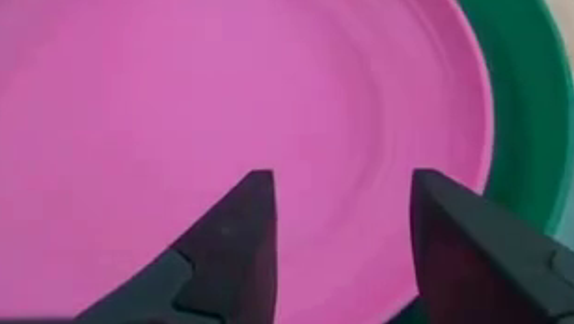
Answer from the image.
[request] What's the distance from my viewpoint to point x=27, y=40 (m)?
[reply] about 0.201m
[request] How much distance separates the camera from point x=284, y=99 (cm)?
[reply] about 20.6cm
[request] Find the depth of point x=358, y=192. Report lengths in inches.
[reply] about 7.4in
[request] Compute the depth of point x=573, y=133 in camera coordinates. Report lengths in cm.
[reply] about 18.2cm
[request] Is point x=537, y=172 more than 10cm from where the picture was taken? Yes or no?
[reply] yes
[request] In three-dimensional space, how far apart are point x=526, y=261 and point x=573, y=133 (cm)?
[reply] about 12.6cm
